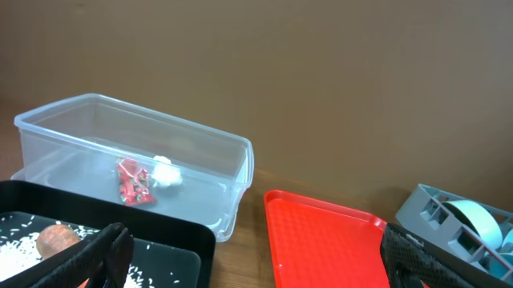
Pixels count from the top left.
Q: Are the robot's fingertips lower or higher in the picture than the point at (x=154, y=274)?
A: Higher.
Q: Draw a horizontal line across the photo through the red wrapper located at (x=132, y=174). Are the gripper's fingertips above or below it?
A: Below.
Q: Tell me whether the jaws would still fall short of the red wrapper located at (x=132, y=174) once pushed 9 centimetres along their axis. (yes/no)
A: Yes.
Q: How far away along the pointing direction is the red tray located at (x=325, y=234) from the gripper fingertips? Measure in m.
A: 0.29 metres.
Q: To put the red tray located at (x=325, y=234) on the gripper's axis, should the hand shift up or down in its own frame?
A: Down.
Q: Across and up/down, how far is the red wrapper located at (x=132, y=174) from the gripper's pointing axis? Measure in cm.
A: Left 16 centimetres, down 11 centimetres.
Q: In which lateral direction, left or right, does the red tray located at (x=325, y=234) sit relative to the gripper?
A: Right.
